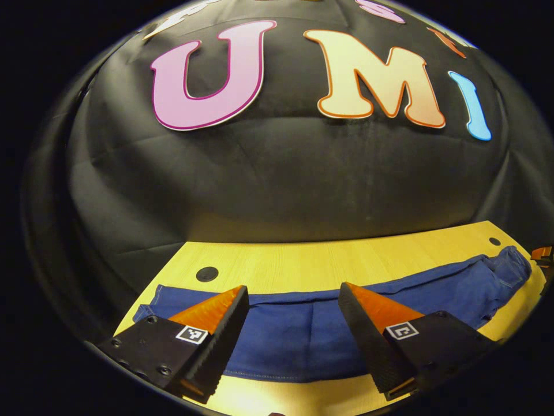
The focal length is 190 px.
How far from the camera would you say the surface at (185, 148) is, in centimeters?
~35.7 cm

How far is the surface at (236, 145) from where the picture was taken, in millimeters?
~350 mm

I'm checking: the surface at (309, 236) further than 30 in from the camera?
nope

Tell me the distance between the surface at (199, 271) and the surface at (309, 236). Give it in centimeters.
~28.9 cm

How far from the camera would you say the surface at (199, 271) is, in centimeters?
~38.9 cm

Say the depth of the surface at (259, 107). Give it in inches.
~12.0 in

